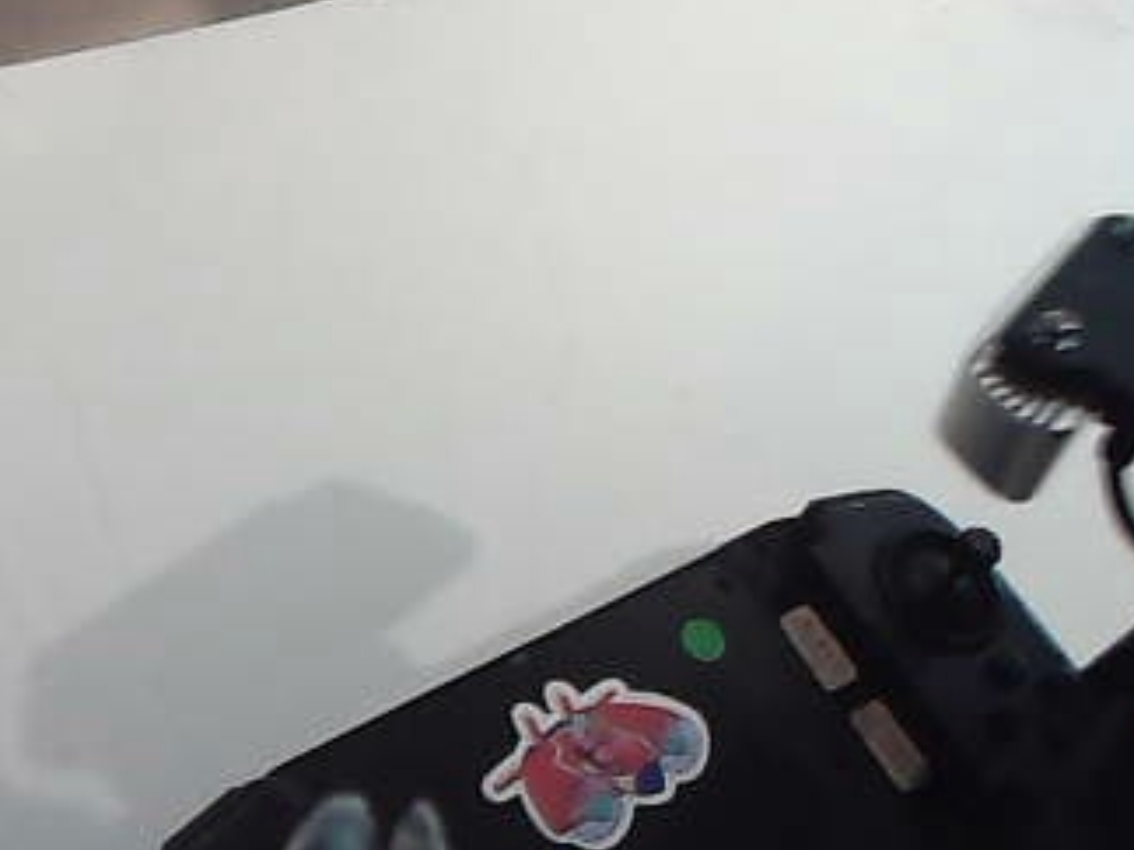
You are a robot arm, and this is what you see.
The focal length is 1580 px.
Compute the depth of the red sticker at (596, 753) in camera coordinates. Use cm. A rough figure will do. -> 33 centimeters
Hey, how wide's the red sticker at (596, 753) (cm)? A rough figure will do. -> 4 centimeters
